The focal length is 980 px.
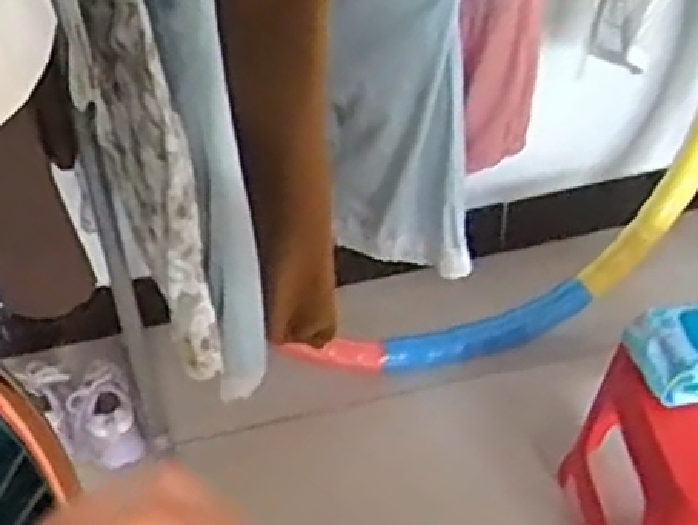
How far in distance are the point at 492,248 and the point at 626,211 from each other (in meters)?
0.224

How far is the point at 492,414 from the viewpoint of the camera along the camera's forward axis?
1.359 meters

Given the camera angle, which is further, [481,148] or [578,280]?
[578,280]

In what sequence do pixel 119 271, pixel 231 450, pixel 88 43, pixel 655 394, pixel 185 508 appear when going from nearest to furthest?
pixel 185 508, pixel 88 43, pixel 655 394, pixel 119 271, pixel 231 450

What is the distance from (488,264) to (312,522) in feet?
1.597

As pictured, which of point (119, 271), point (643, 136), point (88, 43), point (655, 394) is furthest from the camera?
point (643, 136)

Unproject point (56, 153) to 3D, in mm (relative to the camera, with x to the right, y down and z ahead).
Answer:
(-301, -112, 983)

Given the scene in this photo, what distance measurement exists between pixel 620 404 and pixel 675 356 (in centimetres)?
10.2

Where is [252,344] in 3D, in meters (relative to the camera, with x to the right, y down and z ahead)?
(-0.096, 0.081, 0.956)

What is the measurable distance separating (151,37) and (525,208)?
0.988 metres

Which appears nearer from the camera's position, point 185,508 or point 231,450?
point 185,508

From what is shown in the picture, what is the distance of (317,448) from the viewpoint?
1357 millimetres

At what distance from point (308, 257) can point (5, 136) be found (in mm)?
403

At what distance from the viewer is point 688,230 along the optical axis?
1675 millimetres

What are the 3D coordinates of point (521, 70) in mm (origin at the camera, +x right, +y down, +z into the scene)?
(150, -169, 889)

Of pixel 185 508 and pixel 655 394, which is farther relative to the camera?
pixel 655 394

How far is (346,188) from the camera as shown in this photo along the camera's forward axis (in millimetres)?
1019

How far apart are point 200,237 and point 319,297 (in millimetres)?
235

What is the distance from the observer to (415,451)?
1358 millimetres

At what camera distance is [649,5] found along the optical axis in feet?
3.494

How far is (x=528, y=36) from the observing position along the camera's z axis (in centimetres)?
86.8

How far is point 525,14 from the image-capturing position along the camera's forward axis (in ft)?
2.802

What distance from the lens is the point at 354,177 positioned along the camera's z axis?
3.277 ft
